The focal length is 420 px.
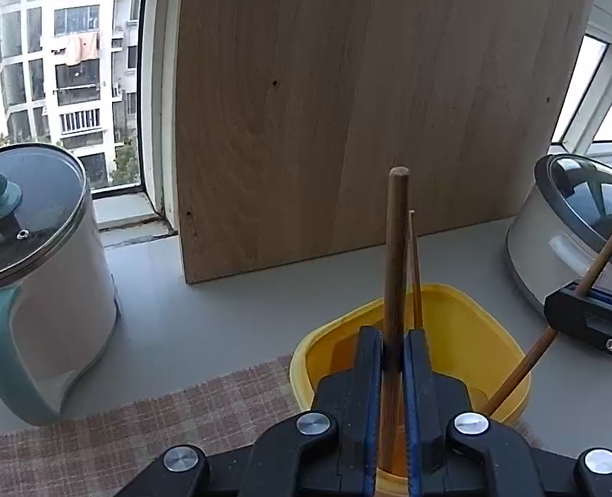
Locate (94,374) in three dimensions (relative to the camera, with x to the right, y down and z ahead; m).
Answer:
(-0.199, 0.114, 0.344)

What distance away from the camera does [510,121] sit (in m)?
0.509

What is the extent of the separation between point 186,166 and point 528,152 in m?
0.487

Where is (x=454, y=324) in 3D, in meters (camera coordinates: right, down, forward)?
(0.108, 0.057, 0.296)

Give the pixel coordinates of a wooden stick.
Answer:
(396, 239)

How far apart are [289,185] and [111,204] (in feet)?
0.758

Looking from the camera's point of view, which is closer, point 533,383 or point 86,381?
point 86,381

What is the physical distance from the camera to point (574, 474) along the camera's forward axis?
0.058 metres

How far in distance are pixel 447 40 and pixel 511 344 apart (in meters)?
0.323

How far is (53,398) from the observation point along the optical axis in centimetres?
27.9

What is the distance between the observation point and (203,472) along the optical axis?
69 millimetres

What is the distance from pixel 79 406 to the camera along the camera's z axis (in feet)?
1.044

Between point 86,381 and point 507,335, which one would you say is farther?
point 86,381

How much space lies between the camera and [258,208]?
42.7 cm

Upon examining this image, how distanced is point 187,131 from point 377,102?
0.633ft

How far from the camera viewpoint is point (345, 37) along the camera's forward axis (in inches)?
13.92

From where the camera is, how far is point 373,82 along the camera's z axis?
39.4 centimetres

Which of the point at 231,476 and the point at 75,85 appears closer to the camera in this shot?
the point at 231,476
